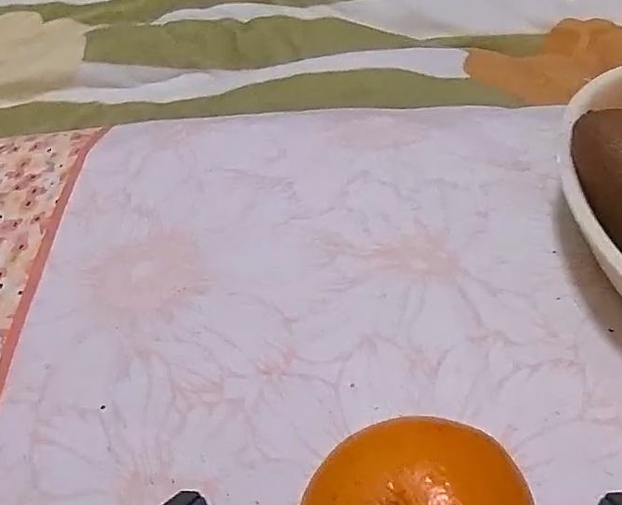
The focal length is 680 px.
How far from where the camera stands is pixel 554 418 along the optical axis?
0.662 ft

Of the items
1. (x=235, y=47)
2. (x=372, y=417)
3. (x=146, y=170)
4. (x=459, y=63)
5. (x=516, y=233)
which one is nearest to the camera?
(x=372, y=417)

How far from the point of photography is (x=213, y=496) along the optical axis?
19.8 centimetres

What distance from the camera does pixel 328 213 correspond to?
0.912ft

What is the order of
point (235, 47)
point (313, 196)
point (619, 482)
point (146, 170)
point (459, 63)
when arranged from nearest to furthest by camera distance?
point (619, 482) → point (313, 196) → point (146, 170) → point (459, 63) → point (235, 47)

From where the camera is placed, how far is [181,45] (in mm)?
749

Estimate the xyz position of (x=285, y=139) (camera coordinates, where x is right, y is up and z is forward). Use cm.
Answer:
(-1.2, 5.2, 31.6)

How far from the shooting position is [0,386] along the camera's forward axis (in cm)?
23.7

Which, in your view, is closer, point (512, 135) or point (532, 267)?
point (532, 267)

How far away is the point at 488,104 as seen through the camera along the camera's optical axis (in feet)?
2.032

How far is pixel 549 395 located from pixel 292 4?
2.245ft

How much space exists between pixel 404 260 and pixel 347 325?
1.42 inches

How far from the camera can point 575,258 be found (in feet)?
0.810

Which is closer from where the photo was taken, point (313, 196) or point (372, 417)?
point (372, 417)

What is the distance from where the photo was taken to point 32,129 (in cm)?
71.7

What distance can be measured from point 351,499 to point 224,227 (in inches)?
5.98

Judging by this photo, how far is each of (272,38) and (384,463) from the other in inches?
25.88

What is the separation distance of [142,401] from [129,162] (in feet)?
0.445

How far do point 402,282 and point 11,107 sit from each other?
2.123ft

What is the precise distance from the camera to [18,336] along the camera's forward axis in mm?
252

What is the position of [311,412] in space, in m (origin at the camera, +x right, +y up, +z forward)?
(0.000, -0.050, 0.214)

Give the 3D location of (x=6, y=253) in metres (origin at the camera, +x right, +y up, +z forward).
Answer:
(-0.136, 0.003, 0.288)

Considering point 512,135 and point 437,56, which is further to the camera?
point 437,56
